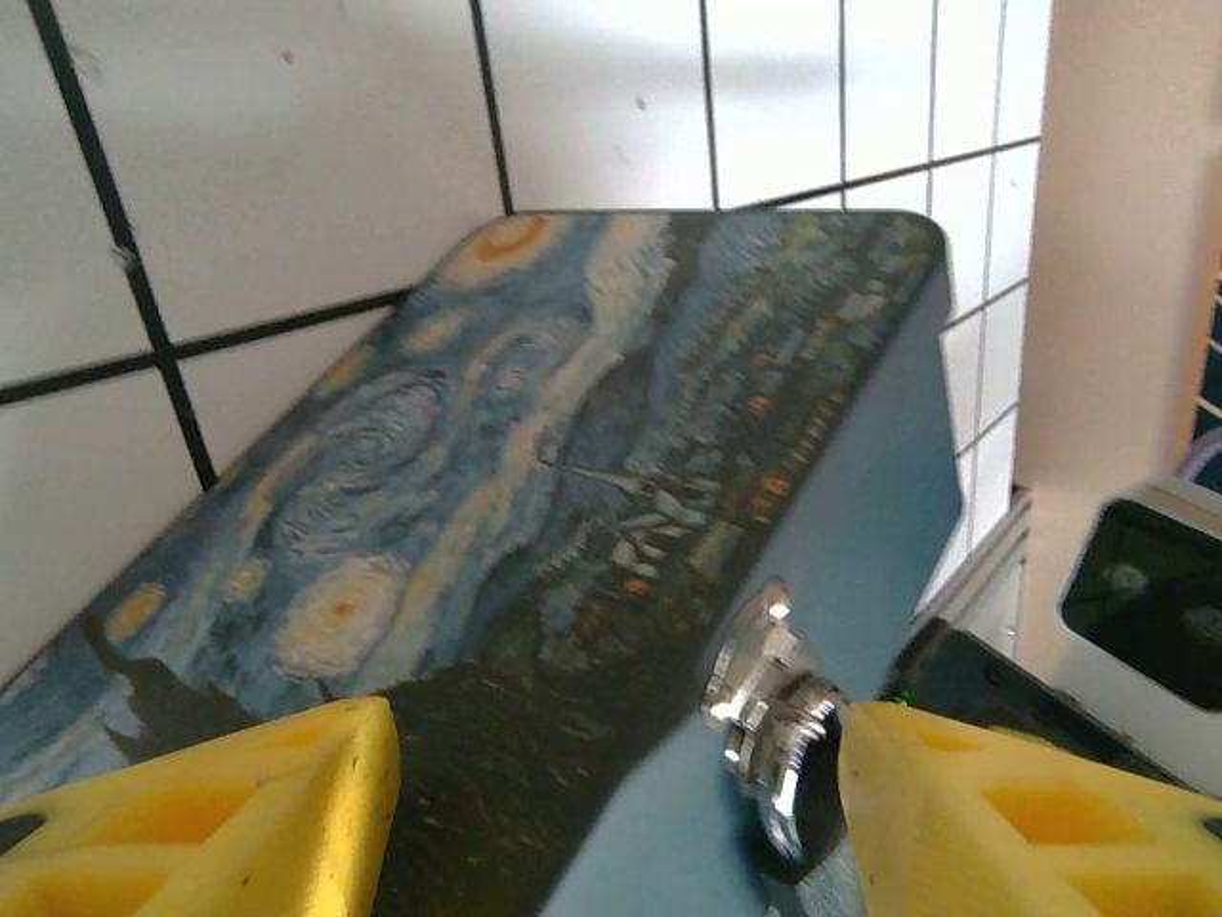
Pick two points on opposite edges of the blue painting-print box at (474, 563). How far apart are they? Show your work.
True span ≈ 16.9 cm
Edges: (134, 563), (934, 563)
Apparent span = 934 − 134 = 800 px
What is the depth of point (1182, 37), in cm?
50.0
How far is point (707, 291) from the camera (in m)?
0.145
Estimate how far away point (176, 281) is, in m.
0.159
